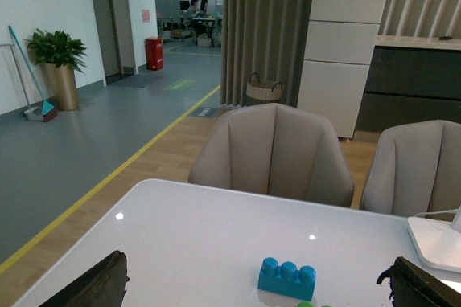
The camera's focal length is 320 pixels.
Based on the photo, the length of the blue block at column 286, row 280 is estimated at ninety millimetres.
